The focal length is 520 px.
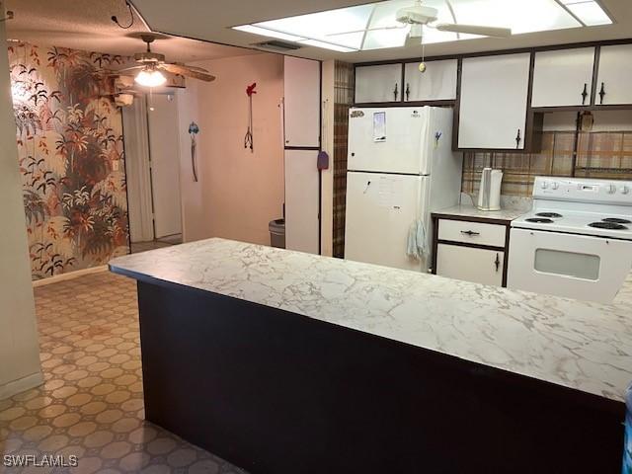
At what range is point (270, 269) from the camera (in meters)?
2.35

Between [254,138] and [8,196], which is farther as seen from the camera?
[254,138]

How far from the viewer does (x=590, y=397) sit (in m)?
1.22

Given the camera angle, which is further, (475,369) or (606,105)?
(606,105)

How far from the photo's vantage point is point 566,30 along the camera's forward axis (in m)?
3.10

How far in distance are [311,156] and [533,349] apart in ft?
11.0

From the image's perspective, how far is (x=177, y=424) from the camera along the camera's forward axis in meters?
2.61

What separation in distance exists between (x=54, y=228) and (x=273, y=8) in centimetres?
392

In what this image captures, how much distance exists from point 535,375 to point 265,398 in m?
1.22

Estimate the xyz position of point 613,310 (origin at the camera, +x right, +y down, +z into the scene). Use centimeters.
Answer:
(102, 25, 177)

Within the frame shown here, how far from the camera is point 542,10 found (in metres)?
2.87

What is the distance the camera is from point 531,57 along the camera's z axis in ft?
12.2

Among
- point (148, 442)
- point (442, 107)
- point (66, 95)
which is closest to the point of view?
point (148, 442)

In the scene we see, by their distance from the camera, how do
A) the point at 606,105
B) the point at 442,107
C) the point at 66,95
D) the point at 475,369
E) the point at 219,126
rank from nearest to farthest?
the point at 475,369, the point at 606,105, the point at 442,107, the point at 66,95, the point at 219,126

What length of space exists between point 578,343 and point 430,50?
2904 mm

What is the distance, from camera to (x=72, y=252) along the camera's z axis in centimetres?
548

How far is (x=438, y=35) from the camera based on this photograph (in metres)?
3.29

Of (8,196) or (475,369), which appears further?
(8,196)

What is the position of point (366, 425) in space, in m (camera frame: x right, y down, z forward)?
(0.18, 0.67, 1.86)

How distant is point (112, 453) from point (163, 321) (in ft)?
2.19

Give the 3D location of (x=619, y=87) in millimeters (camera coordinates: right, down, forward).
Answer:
(2018, -994, 3441)

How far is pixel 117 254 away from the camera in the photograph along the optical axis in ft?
19.4

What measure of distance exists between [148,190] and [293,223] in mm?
3114
